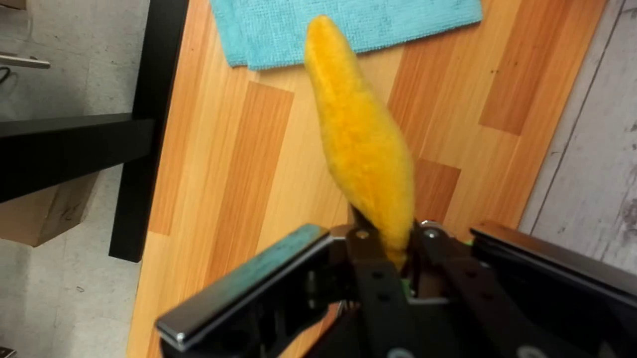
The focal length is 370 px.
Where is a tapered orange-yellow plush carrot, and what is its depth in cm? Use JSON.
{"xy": [366, 148], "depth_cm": 14.2}
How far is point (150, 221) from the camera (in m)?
0.26
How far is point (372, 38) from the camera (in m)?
0.22
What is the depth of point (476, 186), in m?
0.25
